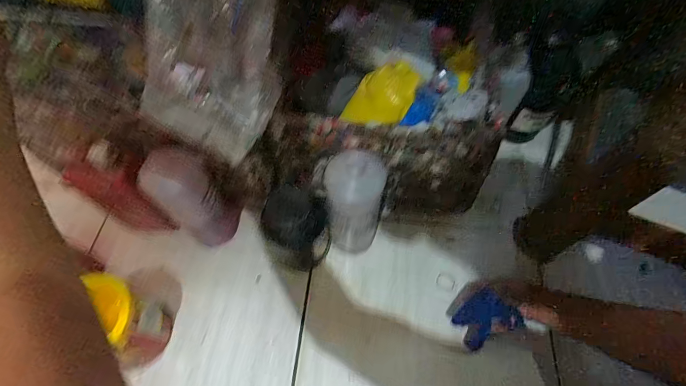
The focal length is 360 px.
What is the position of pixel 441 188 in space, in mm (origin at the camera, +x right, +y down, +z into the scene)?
(157, -8, 564)

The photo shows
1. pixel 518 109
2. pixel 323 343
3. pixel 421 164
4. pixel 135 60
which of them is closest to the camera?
pixel 135 60

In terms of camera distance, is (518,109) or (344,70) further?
(518,109)

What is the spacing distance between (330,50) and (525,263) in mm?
491

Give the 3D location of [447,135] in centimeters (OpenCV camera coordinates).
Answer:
(13.6, -7.5, 46.0)

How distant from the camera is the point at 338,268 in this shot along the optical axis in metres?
0.613

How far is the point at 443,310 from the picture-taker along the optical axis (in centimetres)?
59.4

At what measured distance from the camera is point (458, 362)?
21.50 inches

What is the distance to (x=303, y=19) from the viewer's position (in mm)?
483

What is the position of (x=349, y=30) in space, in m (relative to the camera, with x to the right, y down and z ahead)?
(0.009, -0.229, 0.500)

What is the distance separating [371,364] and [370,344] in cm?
3.0

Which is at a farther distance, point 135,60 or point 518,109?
point 518,109

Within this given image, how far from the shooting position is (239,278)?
0.649 meters

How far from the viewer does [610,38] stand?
536 mm

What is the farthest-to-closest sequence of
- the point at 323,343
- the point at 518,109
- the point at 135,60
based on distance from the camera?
the point at 518,109 → the point at 323,343 → the point at 135,60

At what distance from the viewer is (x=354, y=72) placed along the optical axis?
1.852ft

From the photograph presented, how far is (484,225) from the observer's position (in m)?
0.674

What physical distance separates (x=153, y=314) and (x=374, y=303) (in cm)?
35.1

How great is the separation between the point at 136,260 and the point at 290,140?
0.371 meters

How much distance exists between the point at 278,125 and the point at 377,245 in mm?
272

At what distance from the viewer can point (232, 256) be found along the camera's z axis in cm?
64.6

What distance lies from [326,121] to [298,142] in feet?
0.200
